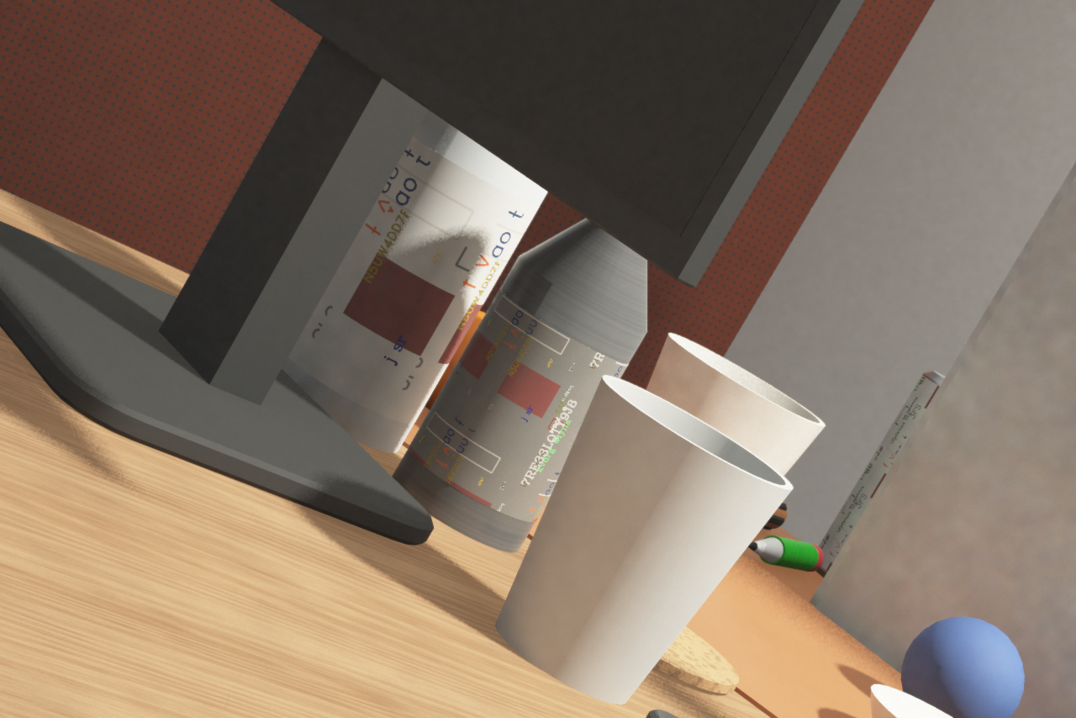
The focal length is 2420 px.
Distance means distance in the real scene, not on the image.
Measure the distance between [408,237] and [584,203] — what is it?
0.253 metres

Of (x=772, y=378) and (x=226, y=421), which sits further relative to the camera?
(x=772, y=378)

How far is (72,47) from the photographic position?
3.842 metres

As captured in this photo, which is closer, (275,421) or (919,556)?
(275,421)

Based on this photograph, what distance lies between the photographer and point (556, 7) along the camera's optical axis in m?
0.836

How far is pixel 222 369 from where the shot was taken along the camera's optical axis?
938 mm

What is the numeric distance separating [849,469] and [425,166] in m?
1.490

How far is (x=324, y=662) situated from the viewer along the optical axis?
715 millimetres

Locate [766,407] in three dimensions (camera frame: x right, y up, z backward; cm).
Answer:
(11.1, -2.4, -118.1)

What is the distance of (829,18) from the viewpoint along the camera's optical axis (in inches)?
28.76

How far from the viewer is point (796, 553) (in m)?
1.343

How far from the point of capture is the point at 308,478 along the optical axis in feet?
2.886

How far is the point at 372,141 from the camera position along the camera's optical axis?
931 millimetres

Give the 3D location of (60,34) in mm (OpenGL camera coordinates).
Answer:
(-754, 512, -3831)

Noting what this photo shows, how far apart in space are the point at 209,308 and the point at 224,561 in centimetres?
21.8

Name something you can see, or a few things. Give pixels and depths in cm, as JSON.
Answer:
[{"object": "marker", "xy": [788, 553], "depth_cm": 133.3}, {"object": "ball", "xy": [964, 669], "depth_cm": 110.5}]

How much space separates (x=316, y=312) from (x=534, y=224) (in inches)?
123.06

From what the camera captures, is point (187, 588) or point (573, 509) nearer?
point (187, 588)
